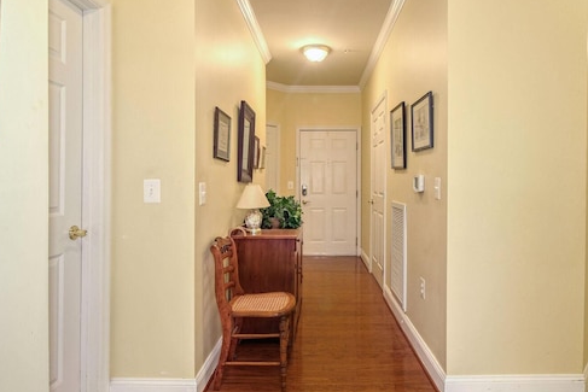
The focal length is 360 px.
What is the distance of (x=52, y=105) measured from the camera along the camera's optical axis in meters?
1.68

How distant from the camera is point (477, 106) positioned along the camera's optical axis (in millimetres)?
1829

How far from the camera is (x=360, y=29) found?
353 centimetres

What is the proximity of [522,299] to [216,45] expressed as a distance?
232 cm

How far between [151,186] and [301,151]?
3.91m

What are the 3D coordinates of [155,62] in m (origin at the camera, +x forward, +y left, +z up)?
(1.92, 0.72, 0.70)

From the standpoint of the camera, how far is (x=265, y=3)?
10.1 ft

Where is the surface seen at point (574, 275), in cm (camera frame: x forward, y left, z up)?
(183, -151, -43)

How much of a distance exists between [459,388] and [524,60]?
5.82 feet

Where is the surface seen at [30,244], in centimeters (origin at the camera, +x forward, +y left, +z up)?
(106, 73, -14)

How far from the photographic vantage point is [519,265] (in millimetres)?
1848

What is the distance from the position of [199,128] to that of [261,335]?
1.21m

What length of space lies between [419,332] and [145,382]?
5.47 feet

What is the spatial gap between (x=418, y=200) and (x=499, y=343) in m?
0.97

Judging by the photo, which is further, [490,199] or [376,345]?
[376,345]

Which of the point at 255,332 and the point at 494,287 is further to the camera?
the point at 255,332

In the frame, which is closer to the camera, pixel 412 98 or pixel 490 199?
pixel 490 199

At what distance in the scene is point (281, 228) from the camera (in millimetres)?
3133

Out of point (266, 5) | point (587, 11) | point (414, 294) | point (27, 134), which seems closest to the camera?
point (27, 134)

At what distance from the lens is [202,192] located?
203 cm

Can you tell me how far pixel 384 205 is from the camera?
3.68 meters

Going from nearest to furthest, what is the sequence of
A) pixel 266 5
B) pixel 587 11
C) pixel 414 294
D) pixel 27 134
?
pixel 27 134, pixel 587 11, pixel 414 294, pixel 266 5

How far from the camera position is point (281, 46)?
407cm
